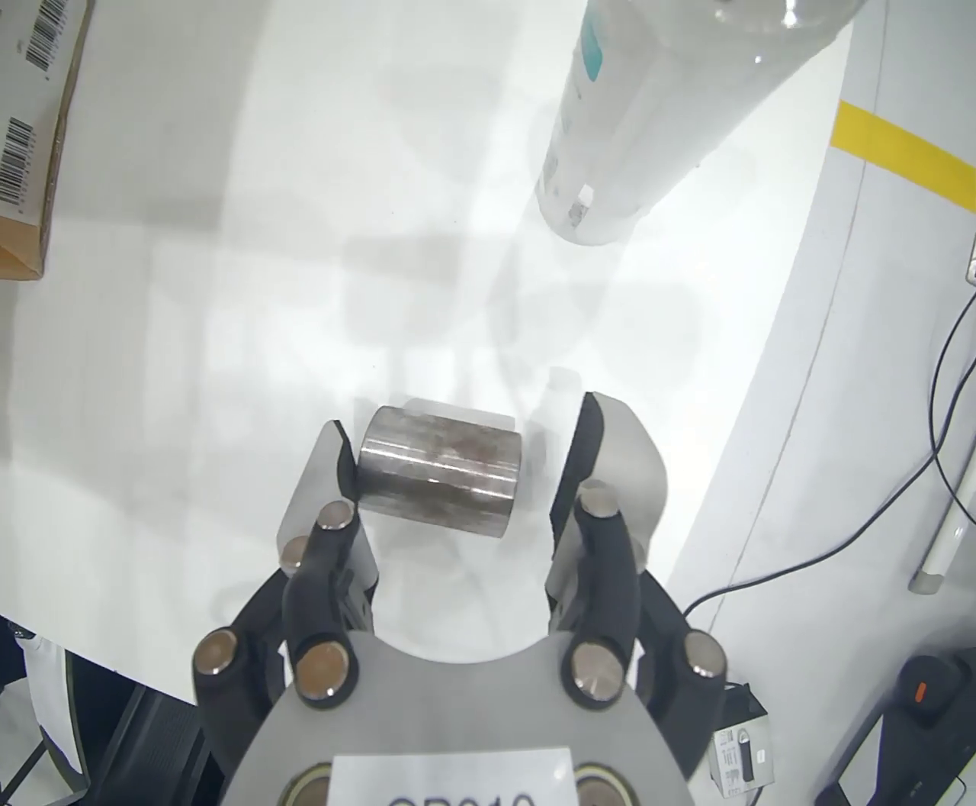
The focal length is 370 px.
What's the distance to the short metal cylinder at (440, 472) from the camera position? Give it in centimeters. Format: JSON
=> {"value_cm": 11}
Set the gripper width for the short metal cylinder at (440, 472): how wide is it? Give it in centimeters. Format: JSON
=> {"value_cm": 3}
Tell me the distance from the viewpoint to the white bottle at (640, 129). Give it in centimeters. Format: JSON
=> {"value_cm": 7}
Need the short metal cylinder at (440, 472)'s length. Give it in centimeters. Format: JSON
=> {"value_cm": 5}
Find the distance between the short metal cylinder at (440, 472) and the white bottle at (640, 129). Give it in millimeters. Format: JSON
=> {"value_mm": 99}
